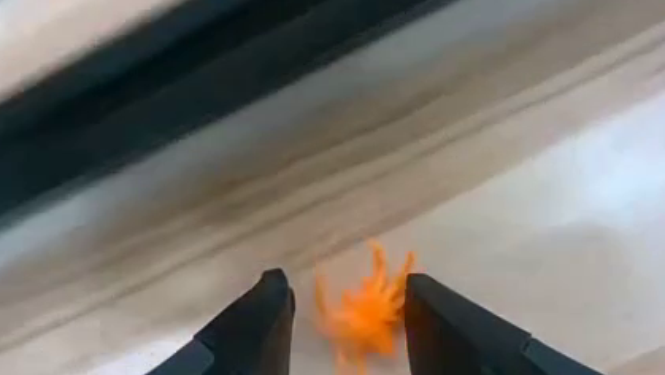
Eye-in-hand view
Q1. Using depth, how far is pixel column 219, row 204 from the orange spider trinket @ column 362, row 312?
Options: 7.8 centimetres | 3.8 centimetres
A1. 3.8 centimetres

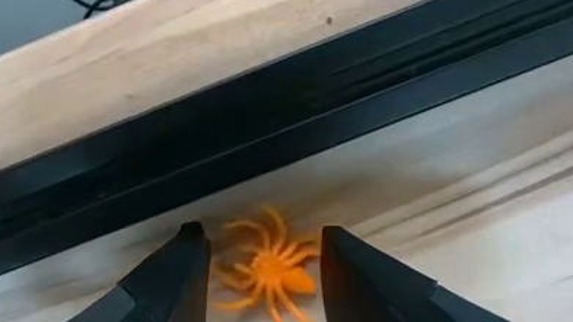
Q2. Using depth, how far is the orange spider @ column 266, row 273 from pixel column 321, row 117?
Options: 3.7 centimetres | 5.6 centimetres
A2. 3.7 centimetres

